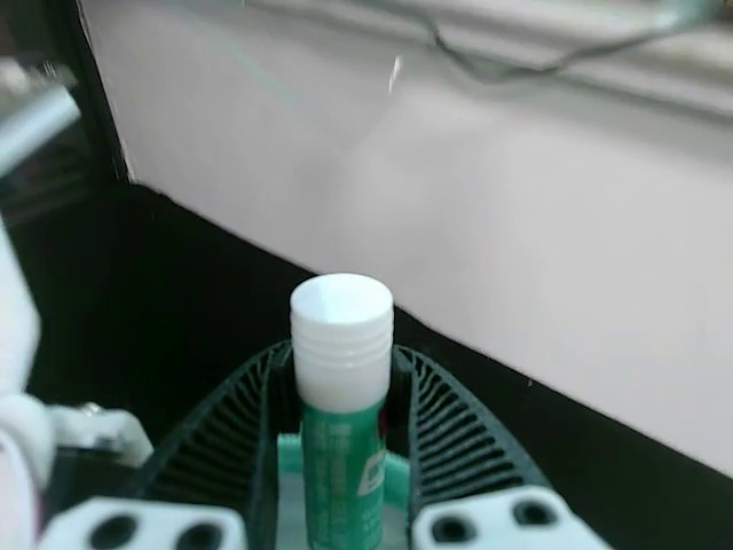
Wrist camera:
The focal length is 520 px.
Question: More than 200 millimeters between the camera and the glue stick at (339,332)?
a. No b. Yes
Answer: a

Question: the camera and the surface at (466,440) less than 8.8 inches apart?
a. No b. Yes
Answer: b

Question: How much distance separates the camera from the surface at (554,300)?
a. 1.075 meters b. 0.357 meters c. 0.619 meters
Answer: b

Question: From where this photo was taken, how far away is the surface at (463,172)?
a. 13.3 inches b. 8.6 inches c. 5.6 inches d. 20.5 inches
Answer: a

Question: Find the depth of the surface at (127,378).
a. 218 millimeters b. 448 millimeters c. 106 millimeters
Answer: b

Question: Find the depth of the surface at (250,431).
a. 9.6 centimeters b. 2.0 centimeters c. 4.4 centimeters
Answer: a

